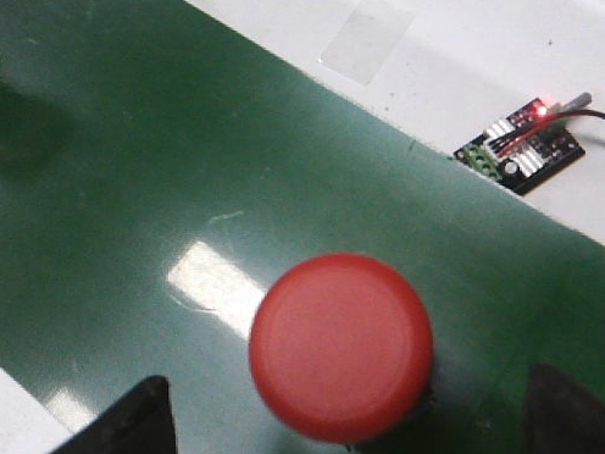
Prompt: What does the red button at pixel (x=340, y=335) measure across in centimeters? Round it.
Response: 4 centimetres

